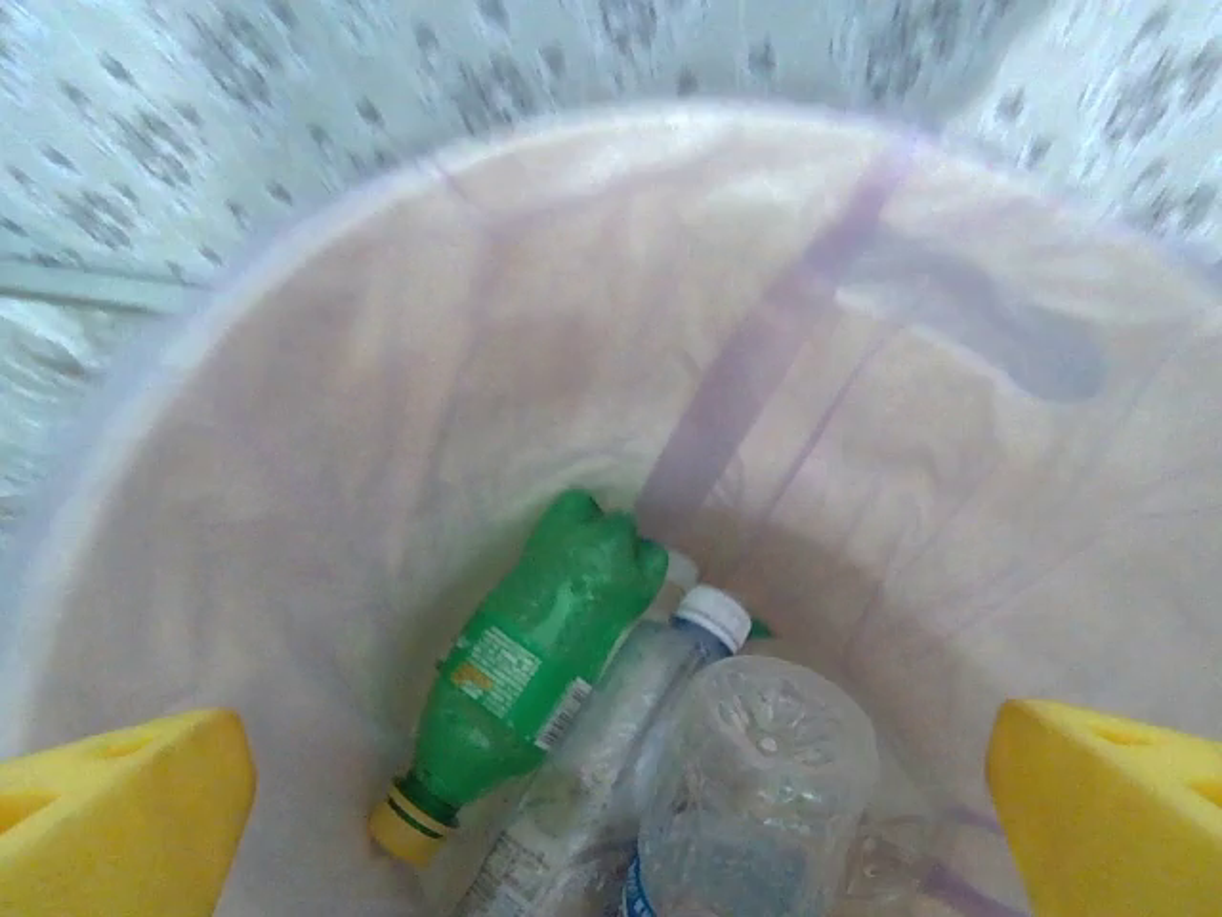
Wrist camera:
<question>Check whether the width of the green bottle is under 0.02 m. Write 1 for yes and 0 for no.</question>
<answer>0</answer>
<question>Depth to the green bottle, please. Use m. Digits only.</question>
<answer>0.299</answer>
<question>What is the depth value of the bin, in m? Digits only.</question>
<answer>0.233</answer>
